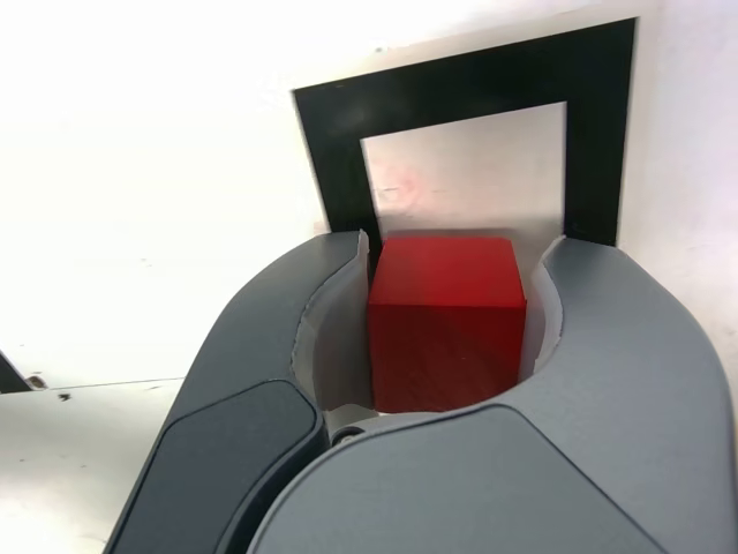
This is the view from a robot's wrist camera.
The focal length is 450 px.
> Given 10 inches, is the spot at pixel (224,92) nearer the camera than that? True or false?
True
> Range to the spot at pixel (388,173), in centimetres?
14.7 centimetres
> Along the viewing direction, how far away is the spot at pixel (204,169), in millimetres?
152 millimetres
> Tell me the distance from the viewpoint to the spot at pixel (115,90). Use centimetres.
14.0 centimetres
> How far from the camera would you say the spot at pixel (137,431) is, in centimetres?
23.2 centimetres
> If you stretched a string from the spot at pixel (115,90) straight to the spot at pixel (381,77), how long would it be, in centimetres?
8.4 centimetres
